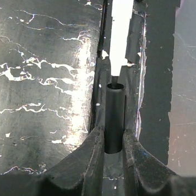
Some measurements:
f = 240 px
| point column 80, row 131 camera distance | 32 centimetres |
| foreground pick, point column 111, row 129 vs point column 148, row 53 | point column 111, row 129 |
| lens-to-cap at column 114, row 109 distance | 13 centimetres |
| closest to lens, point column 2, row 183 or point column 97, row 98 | point column 2, row 183 |
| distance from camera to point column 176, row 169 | 35 centimetres |
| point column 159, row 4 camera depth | 38 centimetres |
